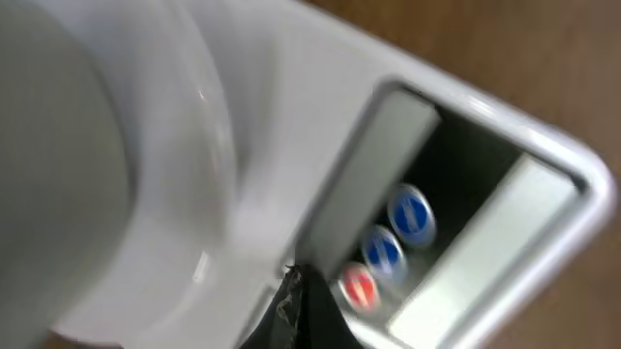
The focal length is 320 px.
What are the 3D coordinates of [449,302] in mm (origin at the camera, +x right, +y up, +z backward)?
(40, -37, -89)

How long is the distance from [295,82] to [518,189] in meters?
0.062

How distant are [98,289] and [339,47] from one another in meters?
0.104

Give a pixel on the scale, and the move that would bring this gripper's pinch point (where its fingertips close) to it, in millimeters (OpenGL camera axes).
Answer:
(290, 115), offset (-5, 50, 9)

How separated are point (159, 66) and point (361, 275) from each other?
0.261 feet

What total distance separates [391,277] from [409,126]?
44 millimetres

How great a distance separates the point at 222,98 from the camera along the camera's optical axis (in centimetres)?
8.3

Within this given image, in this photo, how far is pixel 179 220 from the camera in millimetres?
87

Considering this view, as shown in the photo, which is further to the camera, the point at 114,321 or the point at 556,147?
the point at 114,321

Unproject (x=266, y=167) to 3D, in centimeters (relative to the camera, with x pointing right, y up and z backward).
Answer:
(-1.3, 0.2, -9.2)

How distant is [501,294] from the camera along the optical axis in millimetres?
85

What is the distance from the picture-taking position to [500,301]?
0.282 ft

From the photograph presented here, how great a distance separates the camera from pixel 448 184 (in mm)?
80

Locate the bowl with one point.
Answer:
(87, 166)

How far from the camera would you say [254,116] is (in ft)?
0.291

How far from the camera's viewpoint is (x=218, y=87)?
8.3 cm

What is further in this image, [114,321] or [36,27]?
[114,321]

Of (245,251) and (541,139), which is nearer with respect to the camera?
(541,139)

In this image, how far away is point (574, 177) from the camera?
0.073 m
